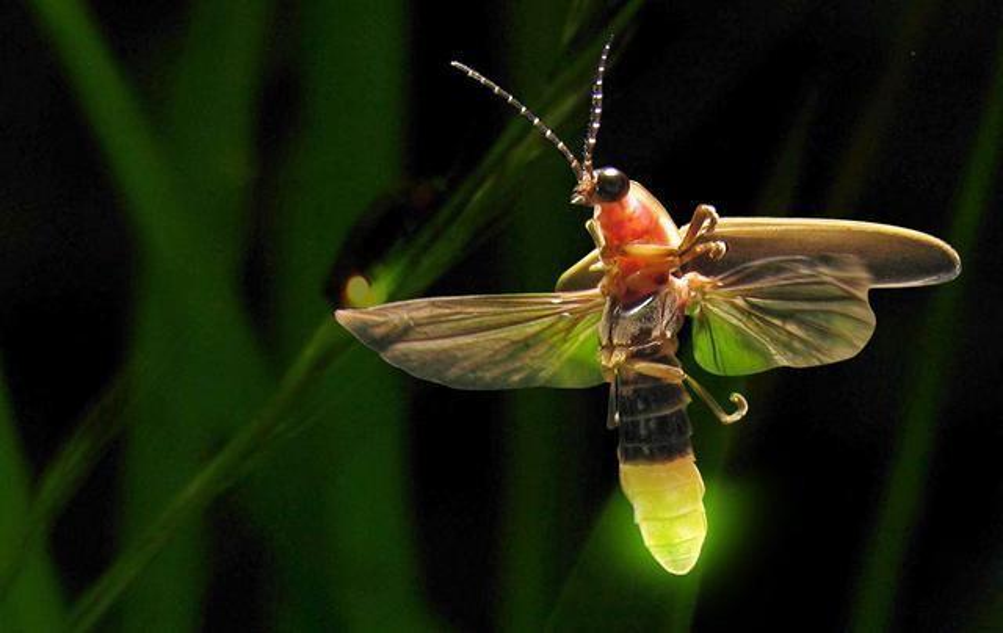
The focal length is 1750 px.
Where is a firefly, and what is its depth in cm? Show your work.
Position in the image: (646, 320)
Edges: (383, 358), (956, 273)
Apparent size = √((956 − 383)² + (358 − 273)²) = 579 px
Actual size ≈ 1.8 cm
Distance = focal length × actual size ÷ apparent size = 1750 × 1.8 ÷ 579 = 5.4 cm
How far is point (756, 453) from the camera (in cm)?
7.0
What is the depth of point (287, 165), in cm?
6.9
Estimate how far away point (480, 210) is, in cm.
6.1
